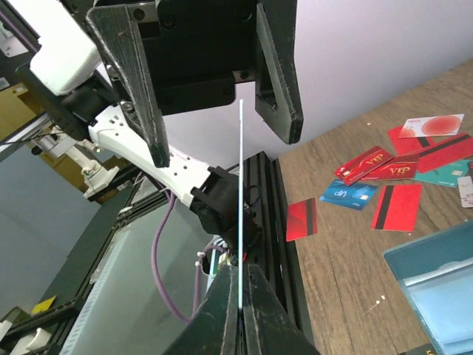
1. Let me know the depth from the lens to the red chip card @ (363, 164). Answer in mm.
510 millimeters
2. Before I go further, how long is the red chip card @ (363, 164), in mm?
90 millimeters
